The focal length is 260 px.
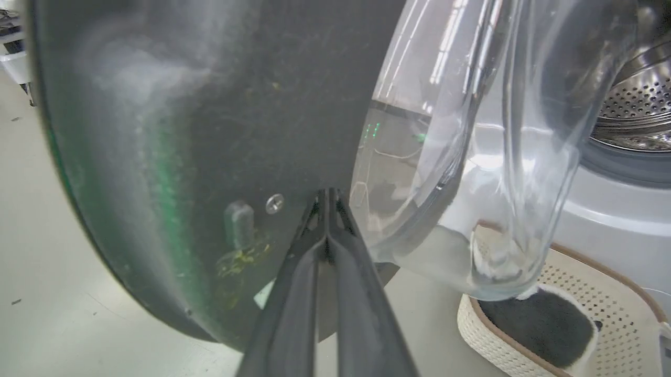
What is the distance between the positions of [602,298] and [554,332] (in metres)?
0.153

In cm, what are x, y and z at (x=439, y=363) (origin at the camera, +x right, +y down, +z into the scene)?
(20.4, 34.9, 48.0)

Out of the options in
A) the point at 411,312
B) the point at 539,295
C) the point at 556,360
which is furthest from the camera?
the point at 411,312

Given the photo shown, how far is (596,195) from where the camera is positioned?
409 millimetres

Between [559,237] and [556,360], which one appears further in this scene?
[559,237]

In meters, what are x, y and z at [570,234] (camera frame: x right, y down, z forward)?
(0.438, 0.098, 0.455)

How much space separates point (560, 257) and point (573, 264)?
0.080ft

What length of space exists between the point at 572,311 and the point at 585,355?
0.067 m

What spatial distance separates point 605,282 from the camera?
1.455 ft

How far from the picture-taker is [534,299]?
0.441m

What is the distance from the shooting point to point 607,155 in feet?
1.263

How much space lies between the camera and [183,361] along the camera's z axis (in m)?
0.507

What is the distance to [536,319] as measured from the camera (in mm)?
425

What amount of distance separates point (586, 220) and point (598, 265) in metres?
0.103

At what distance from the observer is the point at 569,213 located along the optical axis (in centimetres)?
43.6

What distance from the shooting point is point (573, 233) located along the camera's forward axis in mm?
451

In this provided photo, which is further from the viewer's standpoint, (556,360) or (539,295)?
(539,295)
